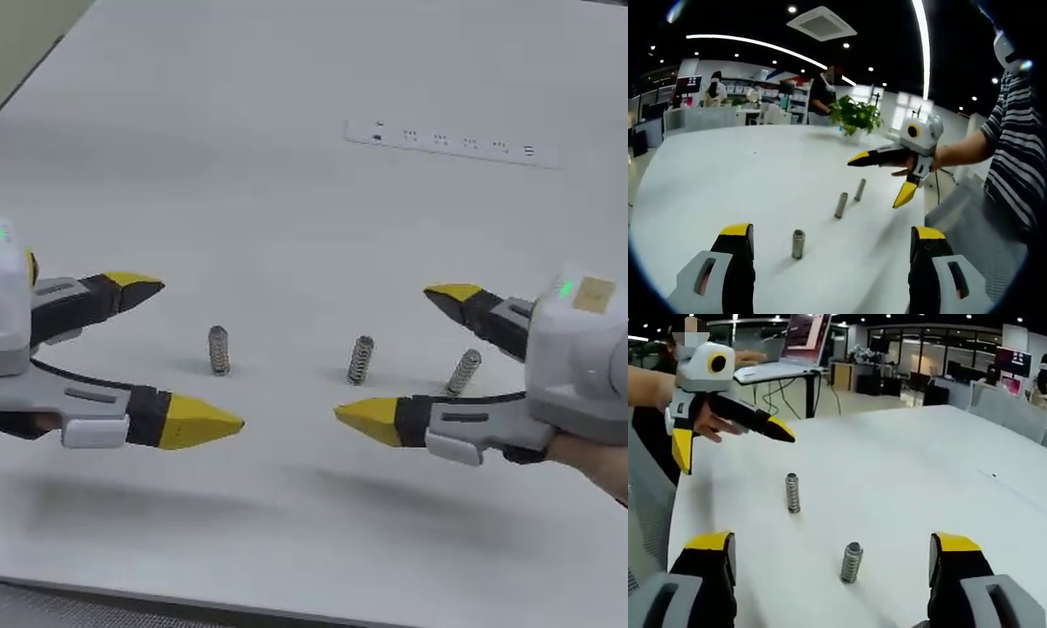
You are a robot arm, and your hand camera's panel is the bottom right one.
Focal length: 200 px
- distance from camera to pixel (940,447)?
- About 19.2 in from the camera.
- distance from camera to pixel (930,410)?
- About 33.0 in from the camera.
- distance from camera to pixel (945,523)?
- About 10.1 in from the camera.
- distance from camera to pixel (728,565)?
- About 3.2 in from the camera.
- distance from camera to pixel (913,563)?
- About 8.1 in from the camera.
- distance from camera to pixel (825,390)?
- About 196.8 in from the camera.
